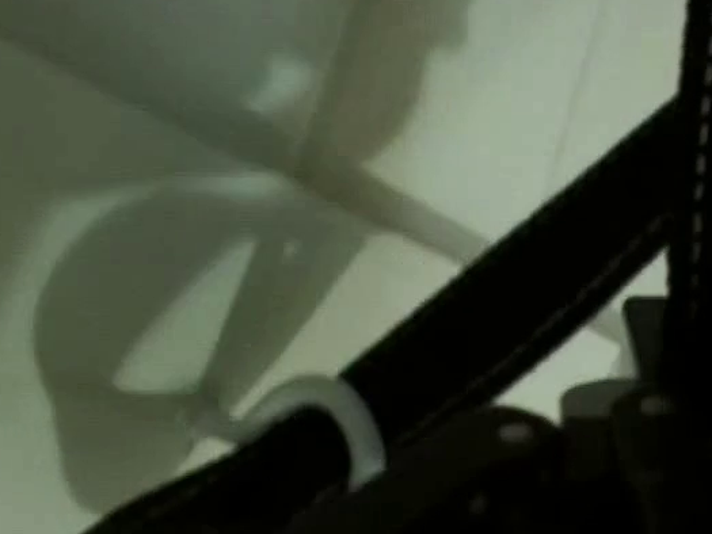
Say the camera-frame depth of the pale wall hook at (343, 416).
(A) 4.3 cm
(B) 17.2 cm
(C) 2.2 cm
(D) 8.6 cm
B
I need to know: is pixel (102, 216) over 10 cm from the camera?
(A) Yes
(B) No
A
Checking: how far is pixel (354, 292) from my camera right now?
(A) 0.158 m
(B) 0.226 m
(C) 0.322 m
B
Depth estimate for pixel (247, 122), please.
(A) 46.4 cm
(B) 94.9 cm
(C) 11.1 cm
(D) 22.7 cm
D
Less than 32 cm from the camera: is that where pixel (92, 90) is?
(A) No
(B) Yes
B
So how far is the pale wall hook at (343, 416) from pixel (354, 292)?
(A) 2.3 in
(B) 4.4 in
A
